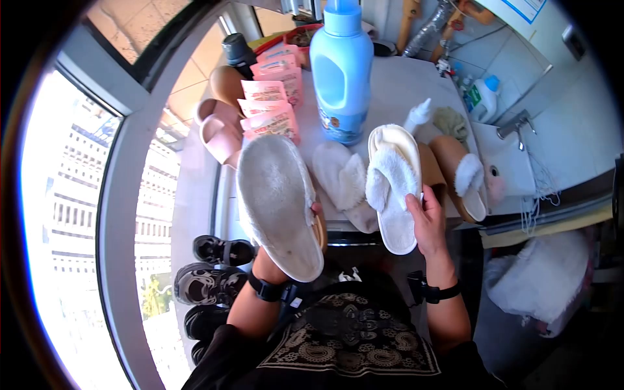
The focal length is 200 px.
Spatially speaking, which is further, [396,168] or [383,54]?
[383,54]

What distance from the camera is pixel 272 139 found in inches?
11.20

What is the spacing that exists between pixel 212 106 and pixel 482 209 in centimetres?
81.8

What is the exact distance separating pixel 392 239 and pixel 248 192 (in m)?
0.269

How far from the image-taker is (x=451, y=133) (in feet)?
1.499

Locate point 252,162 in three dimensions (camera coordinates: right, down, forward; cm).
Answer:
(-10.2, -6.1, 27.4)

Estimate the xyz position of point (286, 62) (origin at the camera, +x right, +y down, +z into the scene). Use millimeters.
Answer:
(-89, -347, 393)

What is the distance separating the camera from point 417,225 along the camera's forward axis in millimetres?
308

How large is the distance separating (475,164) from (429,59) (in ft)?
1.703

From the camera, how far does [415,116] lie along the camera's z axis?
0.377 m

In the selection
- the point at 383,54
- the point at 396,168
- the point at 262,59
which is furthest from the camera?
the point at 383,54

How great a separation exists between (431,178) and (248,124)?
39.3 centimetres

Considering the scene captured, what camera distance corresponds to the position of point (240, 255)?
51.6 centimetres

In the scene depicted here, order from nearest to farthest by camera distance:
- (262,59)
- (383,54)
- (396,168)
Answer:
(396,168) < (262,59) < (383,54)

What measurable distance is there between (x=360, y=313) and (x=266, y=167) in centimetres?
29.6

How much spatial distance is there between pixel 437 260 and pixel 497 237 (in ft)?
3.988

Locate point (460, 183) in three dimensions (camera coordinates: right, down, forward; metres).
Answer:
(0.318, -0.047, 0.379)

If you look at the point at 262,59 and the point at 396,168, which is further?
the point at 262,59

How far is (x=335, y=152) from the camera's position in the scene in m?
0.459

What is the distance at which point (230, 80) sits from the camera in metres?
0.505

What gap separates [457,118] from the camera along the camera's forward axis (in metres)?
0.447

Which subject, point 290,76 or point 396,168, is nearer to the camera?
point 396,168

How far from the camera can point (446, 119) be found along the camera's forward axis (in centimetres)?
46.7
